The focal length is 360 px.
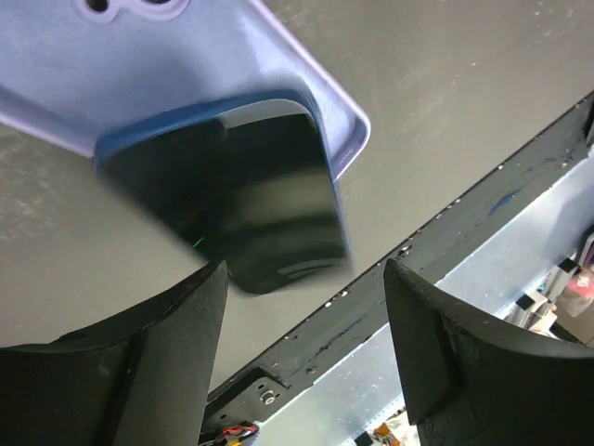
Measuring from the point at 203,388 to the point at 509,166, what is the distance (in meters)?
0.34

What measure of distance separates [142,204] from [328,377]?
12.97 inches

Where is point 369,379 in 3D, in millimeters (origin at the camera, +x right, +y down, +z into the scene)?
(95, 217, 502)

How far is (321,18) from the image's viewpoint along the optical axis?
0.496 feet

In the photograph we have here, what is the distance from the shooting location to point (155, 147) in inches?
5.32

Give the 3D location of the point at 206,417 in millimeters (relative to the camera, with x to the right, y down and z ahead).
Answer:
(-78, 160, 296)

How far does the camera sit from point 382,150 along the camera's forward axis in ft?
0.74

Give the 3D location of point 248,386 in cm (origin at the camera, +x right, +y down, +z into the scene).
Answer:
(-4.5, 13.8, 30.6)

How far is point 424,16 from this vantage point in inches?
7.09

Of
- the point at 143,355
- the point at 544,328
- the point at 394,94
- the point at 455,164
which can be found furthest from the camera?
the point at 544,328

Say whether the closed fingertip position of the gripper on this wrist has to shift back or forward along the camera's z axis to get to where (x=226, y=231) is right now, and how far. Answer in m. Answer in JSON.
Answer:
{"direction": "forward", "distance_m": 0.028}

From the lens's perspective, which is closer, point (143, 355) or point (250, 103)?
point (143, 355)

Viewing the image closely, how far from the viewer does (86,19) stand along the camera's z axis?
0.11m

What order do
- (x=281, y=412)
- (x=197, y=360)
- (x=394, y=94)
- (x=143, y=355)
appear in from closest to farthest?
(x=143, y=355) → (x=197, y=360) → (x=394, y=94) → (x=281, y=412)

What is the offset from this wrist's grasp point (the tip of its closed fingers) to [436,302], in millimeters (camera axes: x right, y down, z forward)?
(35, 2, -52)

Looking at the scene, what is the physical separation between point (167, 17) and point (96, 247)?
0.325ft

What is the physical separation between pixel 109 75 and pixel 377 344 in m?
0.40

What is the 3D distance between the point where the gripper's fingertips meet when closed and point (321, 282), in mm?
138

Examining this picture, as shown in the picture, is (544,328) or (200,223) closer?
(200,223)

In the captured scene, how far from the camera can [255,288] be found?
0.725 feet

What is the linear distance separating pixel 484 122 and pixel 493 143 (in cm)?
3.6

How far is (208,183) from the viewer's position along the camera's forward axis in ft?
0.51

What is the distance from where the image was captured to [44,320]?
16.6cm

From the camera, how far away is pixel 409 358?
111mm

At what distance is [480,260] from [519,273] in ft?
0.75

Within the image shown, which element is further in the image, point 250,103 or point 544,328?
point 544,328

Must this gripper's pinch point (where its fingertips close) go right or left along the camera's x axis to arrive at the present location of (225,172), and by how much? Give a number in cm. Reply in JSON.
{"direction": "left", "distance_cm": 3.3}
